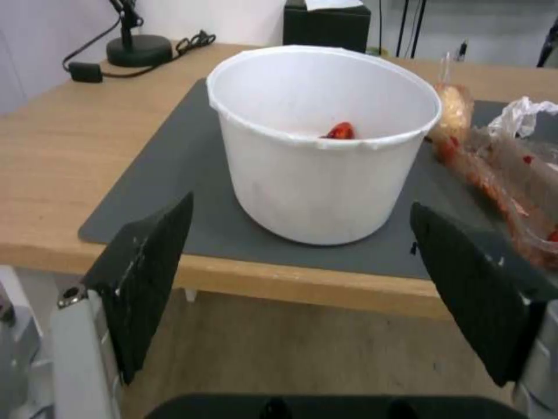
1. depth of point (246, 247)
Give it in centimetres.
27.9 cm
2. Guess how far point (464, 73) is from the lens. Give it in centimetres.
71.7 cm
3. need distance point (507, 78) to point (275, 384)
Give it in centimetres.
96.3 cm
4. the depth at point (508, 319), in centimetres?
7.8 cm
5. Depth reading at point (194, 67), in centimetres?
65.0 cm
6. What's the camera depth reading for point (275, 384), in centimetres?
100.5 cm
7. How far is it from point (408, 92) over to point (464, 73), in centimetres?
54.1 cm
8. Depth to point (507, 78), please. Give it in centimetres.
69.2 cm
